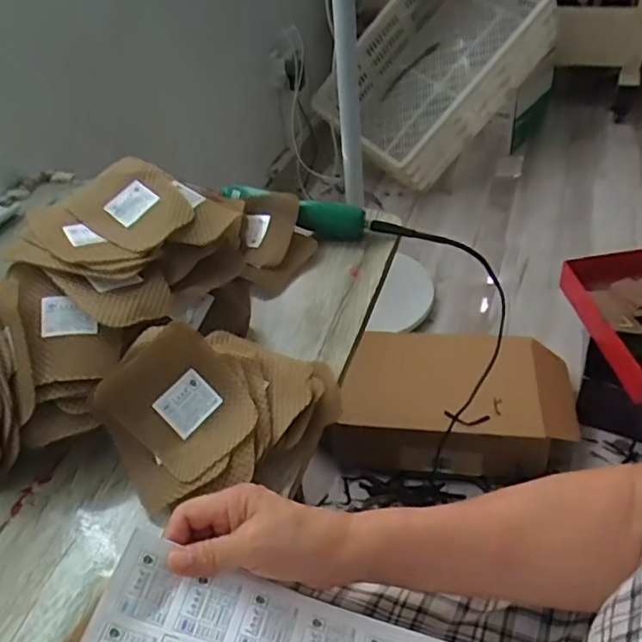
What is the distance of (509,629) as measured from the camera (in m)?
0.42

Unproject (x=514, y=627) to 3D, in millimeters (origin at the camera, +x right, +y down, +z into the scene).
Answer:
(134, 212, 421)

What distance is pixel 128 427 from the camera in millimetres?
512

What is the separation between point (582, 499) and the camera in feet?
1.27

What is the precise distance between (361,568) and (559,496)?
13.7 cm

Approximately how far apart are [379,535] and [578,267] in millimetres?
1030

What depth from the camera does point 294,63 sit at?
1.75 meters

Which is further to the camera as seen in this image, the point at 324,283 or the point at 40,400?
the point at 324,283

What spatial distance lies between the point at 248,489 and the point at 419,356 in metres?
0.85

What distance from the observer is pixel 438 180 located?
1768mm

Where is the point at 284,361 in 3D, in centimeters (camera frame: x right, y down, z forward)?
(-3.4, 3.7, 56.9)

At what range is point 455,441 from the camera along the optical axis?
3.497ft

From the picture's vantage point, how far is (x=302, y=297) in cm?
68.2

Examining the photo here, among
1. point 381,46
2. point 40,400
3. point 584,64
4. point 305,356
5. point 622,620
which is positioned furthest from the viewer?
point 584,64

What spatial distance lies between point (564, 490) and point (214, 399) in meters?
0.28

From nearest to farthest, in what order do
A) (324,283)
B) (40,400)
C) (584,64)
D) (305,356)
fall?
(40,400) → (305,356) → (324,283) → (584,64)

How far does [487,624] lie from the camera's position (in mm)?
423

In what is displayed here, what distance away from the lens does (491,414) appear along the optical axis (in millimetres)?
1087

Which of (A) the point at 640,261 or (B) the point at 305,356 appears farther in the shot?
(A) the point at 640,261

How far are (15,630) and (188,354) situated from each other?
0.24m

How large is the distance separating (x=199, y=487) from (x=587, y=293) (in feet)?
3.20

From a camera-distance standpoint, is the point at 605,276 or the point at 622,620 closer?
the point at 622,620

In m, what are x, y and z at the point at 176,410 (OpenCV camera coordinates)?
(-0.123, 0.076, 0.518)
